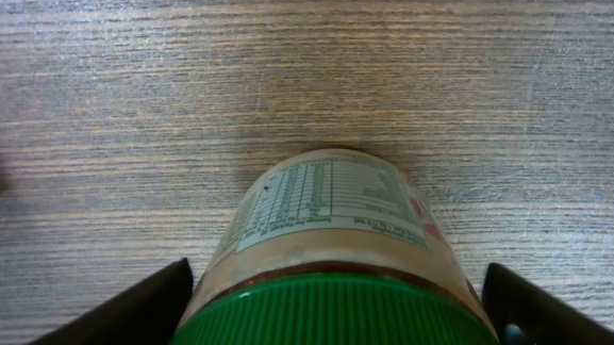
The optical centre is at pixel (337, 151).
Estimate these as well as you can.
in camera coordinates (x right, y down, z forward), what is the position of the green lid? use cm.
(-0.1, 2.6, 5.7)
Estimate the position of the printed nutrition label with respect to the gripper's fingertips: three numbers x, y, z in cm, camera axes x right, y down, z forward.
(-0.2, -2.5, -1.0)
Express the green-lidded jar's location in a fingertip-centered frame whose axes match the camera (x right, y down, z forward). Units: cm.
(0.0, -1.3, -3.3)
